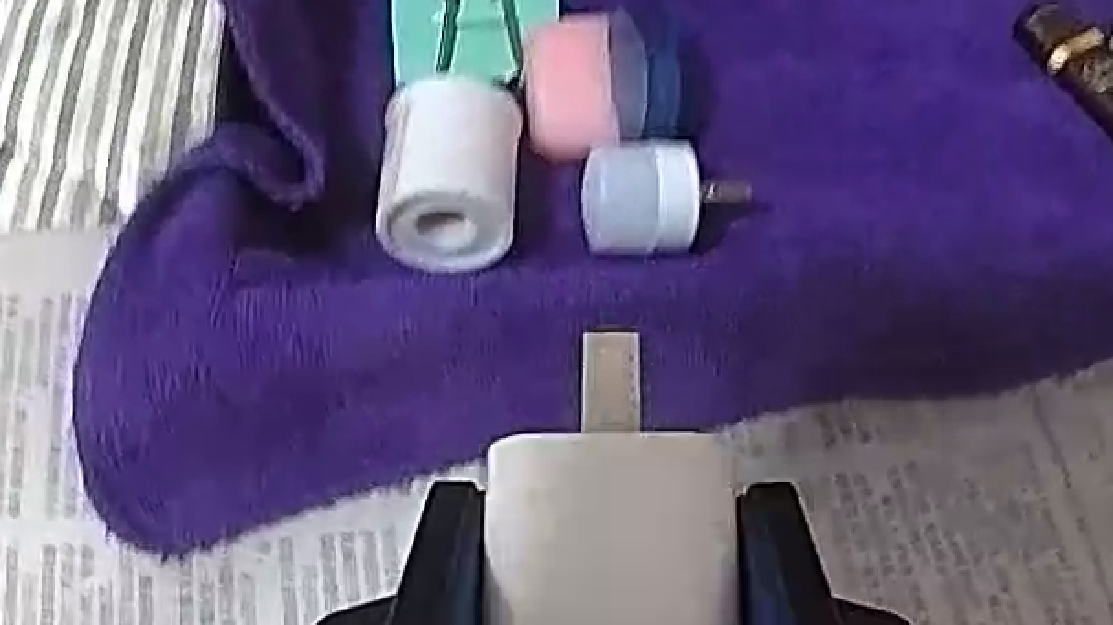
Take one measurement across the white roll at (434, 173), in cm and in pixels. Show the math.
Real size ≈ 2.8 cm
Endpoints: (381, 169), (517, 180)
Apparent size = sqrt((517 - 381)^2 + (180 - 169)^2) = 136 px
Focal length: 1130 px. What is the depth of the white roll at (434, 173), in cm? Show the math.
Depth = focal length * real size / apparent size = 1130 * 2.8 / 136 = 23.3 cm
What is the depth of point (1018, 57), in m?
0.30
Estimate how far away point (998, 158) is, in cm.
27.7
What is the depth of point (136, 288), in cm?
19.4
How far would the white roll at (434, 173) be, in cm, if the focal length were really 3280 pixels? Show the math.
Depth = focal length * real size / apparent size = 3280 * 2.8 / 136 = 67.5 cm
